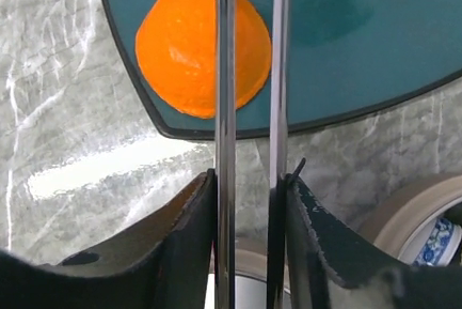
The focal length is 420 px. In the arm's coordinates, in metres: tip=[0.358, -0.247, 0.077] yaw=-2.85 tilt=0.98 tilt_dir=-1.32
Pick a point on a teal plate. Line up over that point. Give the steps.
Teal plate: pixel (383, 33)
Where the gripper would land: (249, 180)
Offset right in the image ~ 0.065 m
Offset up in the image ~ 0.072 m
Image right, in the arm's axes = (cos(yaw), sin(yaw)) = (cos(-2.85), sin(-2.85)) = (-0.958, -0.287)
Image up, in the arm's axes = (-sin(yaw), cos(yaw)) = (0.287, -0.958)
Move = offset right * image right + offset up * image up = 0.065 * (-0.958, -0.287) + 0.072 * (0.287, -0.958) = (-0.042, -0.088) m
Goal = tip + move = (0.358, -0.247) + (-0.042, -0.088) = (0.316, -0.335) m
Distance to move = sqrt((-0.042)**2 + (-0.088)**2) = 0.098 m
Already lined up (within 0.02 m)? 0.098 >= 0.02, so no
